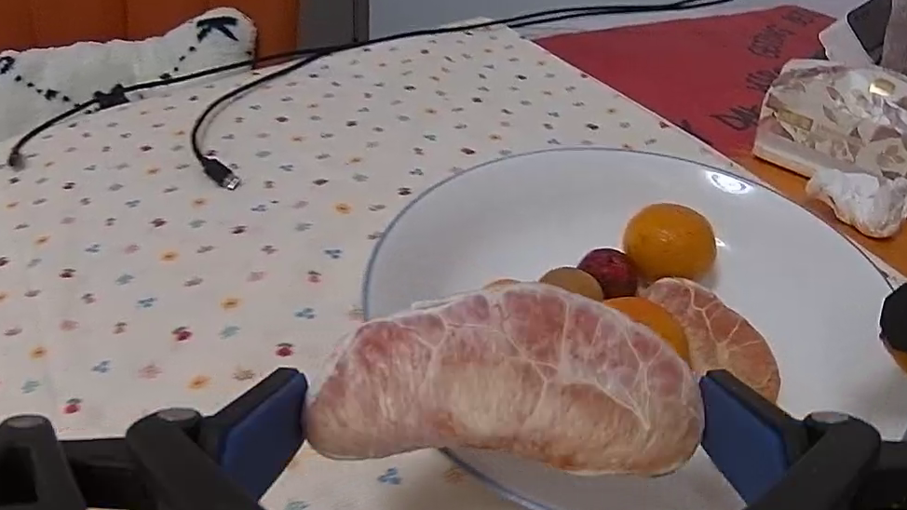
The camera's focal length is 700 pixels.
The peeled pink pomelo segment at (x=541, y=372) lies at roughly fourteen centimetres from the camera.
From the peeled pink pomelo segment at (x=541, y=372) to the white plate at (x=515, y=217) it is sixteen centimetres.
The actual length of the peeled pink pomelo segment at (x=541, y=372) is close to eight centimetres.
